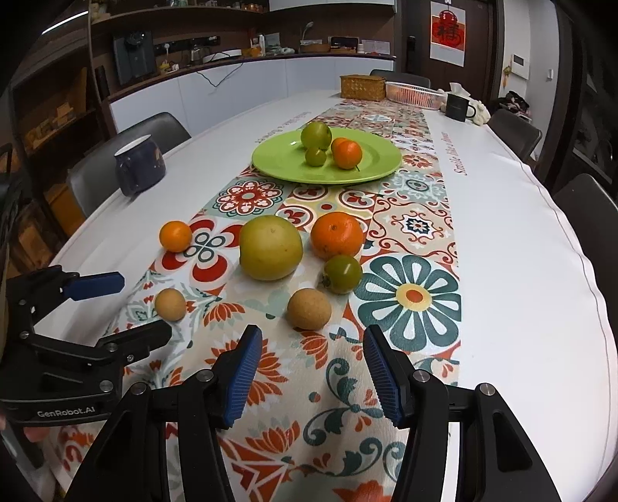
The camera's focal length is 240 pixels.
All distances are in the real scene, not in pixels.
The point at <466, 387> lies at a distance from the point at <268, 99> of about 193.0 centimeters.
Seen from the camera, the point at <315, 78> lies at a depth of 152.6 centimeters.
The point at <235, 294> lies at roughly 18.2 centimeters from the camera.
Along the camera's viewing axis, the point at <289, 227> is 16.8 centimeters out.
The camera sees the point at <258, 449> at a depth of 10.7 centimeters.
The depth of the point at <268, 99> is 144.9 centimeters.
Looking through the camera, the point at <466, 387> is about 12.2 centimeters away.
